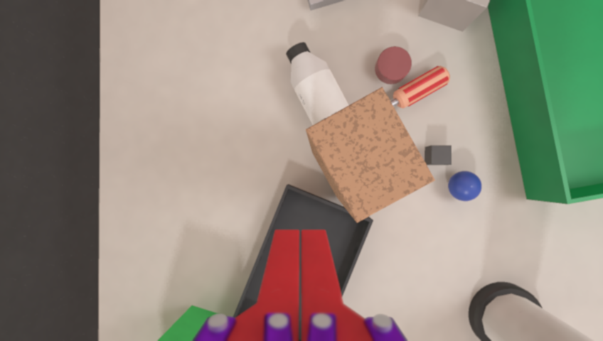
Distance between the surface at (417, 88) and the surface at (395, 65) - 4 cm
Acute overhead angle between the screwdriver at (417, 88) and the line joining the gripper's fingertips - 30°
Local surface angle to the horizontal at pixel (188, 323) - 90°
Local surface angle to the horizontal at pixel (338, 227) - 0°
